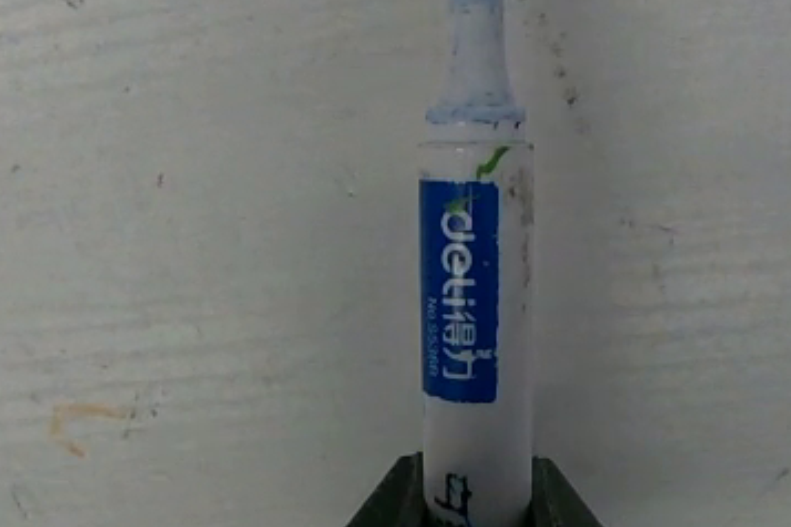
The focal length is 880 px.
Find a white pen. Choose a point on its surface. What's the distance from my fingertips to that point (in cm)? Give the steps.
Where the fingertips would meet: at (477, 433), depth ≈ 14.9 cm
White pen: at (475, 158), depth ≈ 10.3 cm
Ahead = object depth - fingertip depth = 10.3 - 14.9 = -4.6 cm
Right of the fingertips ≈ 0.0 cm
Down from the fingertips ≈ -3.8 cm
Distance = sqrt(ahead^2 + right^2 + down^2) = sqrt((-4.6)^2 + 0.0^2 + (-3.8)^2) = 6.0 cm
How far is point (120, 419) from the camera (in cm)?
15.5
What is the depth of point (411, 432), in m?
0.155
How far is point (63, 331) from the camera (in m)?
0.149
